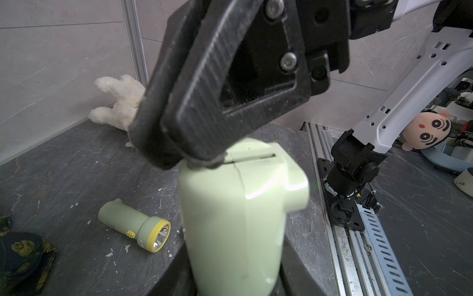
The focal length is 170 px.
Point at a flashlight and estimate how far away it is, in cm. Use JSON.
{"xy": [148, 229], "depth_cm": 26.5}
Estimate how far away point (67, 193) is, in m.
0.330
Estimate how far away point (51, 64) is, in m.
0.431
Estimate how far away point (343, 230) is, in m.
0.356
